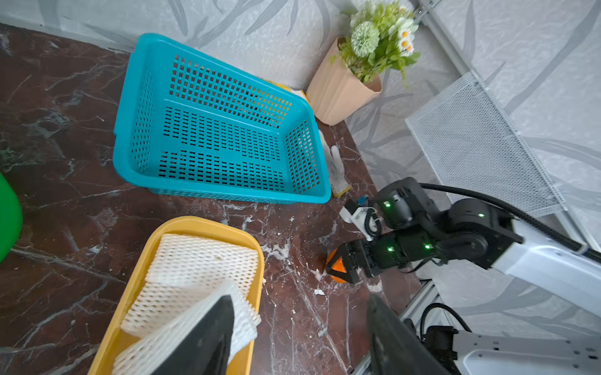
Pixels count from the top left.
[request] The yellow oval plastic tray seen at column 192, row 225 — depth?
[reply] 30.7 cm
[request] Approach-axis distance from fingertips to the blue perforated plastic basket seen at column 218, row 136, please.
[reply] 40.1 cm
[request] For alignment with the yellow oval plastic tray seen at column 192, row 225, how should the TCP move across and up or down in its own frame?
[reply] Left: 15.4 cm; down: 9.8 cm
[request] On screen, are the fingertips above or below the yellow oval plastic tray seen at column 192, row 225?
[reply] Below
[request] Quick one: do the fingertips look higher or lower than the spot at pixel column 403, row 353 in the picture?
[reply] Higher
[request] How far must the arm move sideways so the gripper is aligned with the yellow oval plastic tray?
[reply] Left: 15.4 cm
